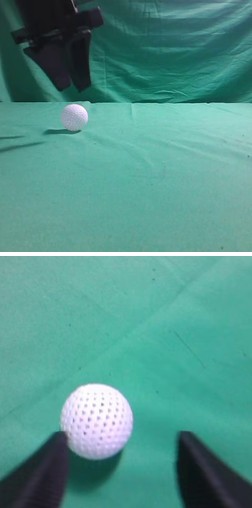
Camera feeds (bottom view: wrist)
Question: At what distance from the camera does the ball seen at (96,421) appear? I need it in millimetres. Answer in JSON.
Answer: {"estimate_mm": 154}

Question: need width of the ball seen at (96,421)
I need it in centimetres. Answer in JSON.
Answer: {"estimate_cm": 3.9}

